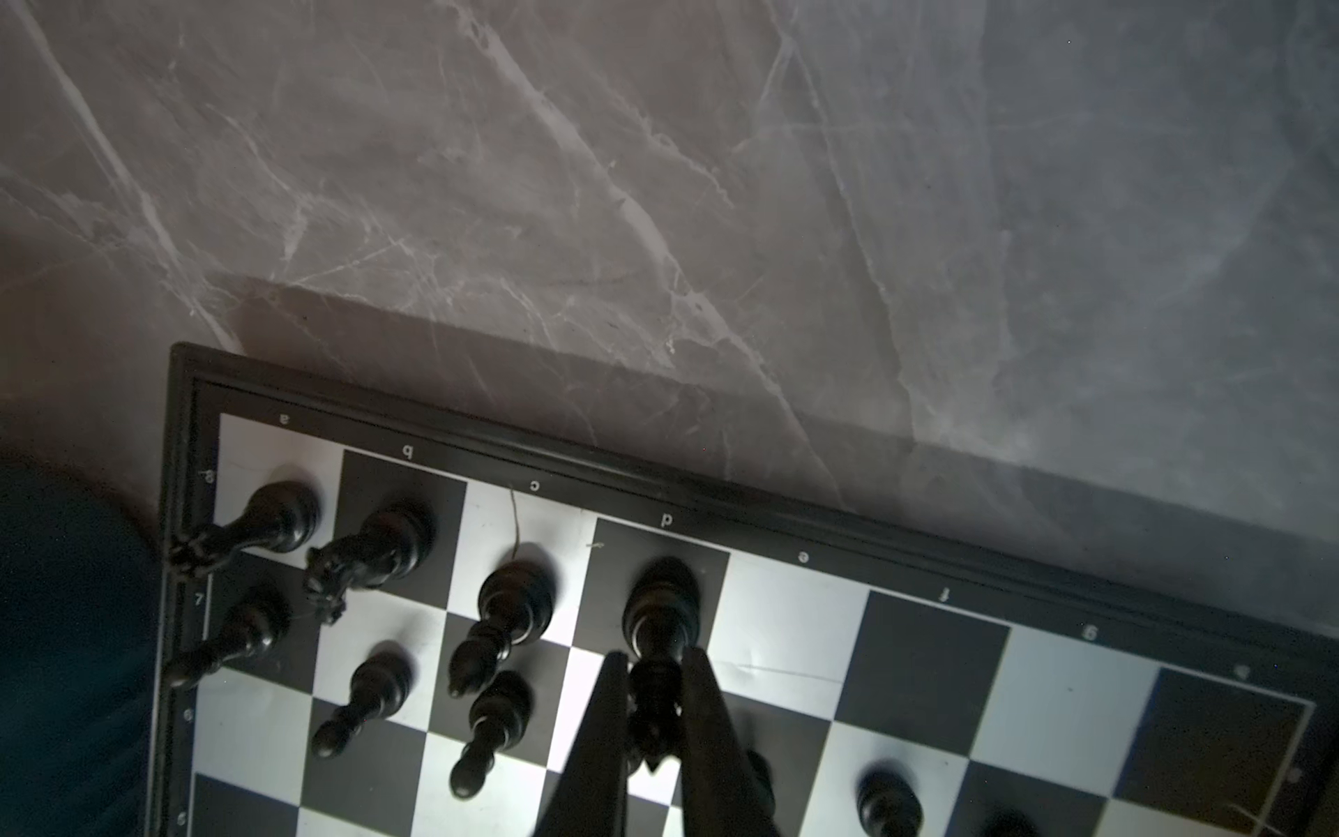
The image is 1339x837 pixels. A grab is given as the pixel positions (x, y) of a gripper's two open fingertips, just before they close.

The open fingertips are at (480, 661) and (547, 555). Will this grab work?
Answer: Yes

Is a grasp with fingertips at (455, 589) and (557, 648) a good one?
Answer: Yes

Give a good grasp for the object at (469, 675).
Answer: [[452, 546], [574, 671]]

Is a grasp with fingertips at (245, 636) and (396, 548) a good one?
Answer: No

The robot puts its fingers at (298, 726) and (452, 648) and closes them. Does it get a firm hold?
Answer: Yes

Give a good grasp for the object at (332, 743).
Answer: [[317, 621], [439, 755]]

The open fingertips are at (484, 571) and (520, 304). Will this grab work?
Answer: No

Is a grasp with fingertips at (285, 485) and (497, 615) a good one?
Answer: No

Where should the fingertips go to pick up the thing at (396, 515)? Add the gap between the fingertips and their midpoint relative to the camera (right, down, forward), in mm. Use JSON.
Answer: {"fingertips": [[357, 421], [411, 667]], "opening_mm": 62, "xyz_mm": [-68, 34, 120]}

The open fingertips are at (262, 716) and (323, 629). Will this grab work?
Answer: No

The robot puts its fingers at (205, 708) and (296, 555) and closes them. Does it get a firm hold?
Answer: No

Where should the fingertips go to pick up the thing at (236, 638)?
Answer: [[167, 587], [324, 666]]

